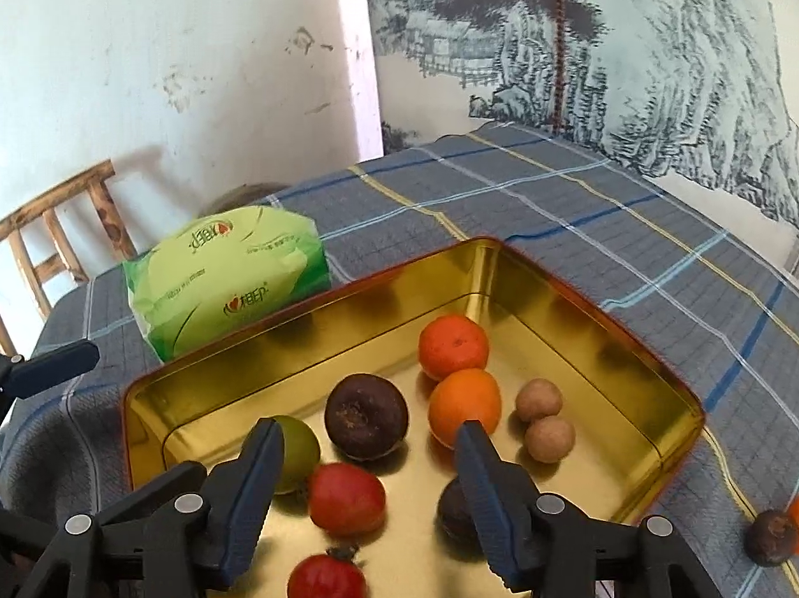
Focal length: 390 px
(1) the dark brown fruit at pixel [366, 411] broader than 75 mm
Solution: No
(2) Can you tell me whether the green tissue pack at pixel [232, 268] or the red tomato at pixel [345, 495] is closer to the camera? Answer in a sentence.
Solution: The red tomato is nearer.
